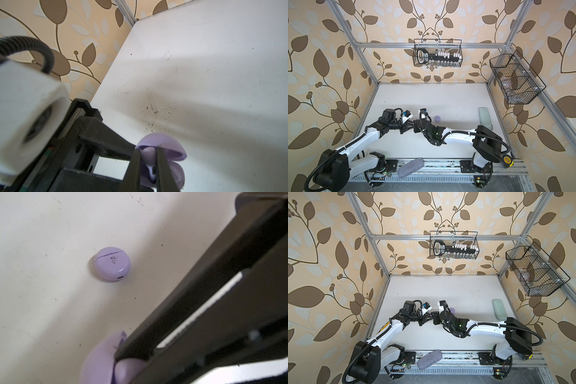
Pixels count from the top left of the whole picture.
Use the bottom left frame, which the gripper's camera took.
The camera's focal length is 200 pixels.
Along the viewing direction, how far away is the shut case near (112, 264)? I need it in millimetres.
About 264mm
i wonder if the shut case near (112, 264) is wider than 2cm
Yes
